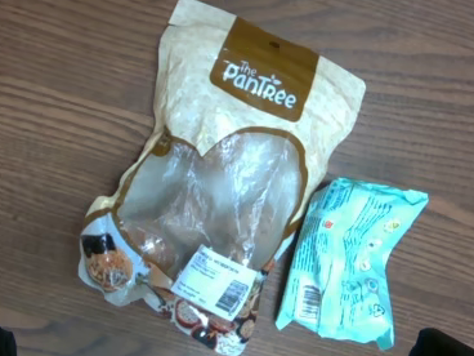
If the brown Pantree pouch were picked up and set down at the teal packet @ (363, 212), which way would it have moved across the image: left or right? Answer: right
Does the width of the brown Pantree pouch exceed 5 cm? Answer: yes
